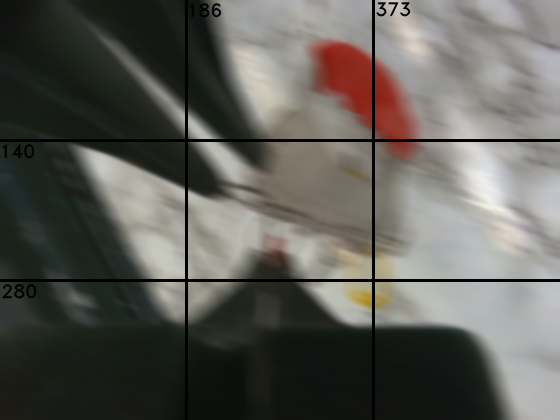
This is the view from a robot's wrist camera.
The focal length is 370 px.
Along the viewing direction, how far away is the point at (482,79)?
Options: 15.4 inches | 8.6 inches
8.6 inches
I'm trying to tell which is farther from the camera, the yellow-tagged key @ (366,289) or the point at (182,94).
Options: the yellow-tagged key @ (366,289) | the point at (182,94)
the yellow-tagged key @ (366,289)
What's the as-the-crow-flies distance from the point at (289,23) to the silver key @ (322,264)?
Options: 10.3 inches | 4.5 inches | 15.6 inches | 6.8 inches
6.8 inches
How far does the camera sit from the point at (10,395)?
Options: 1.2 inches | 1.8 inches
1.2 inches
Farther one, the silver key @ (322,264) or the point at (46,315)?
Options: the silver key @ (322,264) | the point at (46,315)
the point at (46,315)
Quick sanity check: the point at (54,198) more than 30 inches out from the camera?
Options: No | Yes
No
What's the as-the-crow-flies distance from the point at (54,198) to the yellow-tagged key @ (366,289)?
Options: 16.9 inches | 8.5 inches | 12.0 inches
12.0 inches
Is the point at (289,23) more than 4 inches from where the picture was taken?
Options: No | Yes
Yes
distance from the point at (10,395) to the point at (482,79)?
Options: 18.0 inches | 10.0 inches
10.0 inches
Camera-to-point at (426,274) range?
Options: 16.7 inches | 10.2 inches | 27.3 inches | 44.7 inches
10.2 inches
